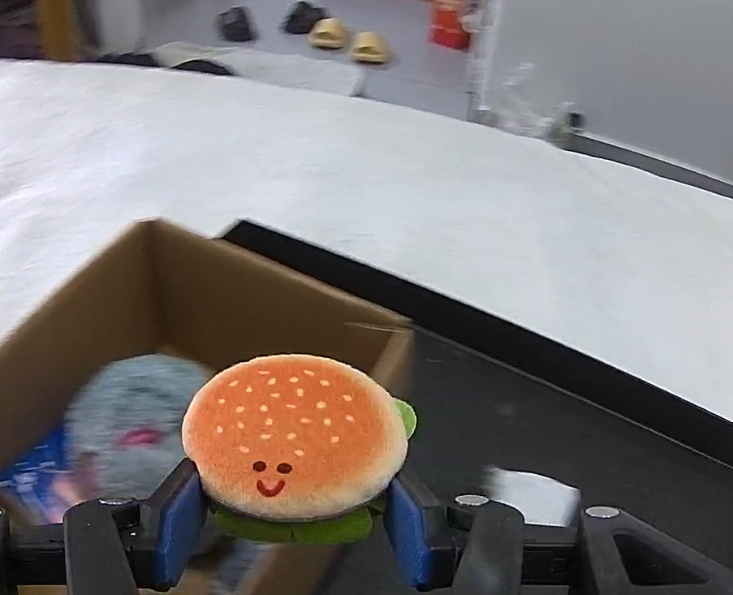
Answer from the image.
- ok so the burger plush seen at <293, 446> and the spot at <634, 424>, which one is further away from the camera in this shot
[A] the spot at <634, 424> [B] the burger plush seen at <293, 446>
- A
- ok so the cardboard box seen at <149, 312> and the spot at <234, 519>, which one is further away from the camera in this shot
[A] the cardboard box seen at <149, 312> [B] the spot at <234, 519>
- A
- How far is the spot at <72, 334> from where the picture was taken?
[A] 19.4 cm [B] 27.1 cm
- B
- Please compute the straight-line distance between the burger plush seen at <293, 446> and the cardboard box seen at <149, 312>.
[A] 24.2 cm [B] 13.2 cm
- A
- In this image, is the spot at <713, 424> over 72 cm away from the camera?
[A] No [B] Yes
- A
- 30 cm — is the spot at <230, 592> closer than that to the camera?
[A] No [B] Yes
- B
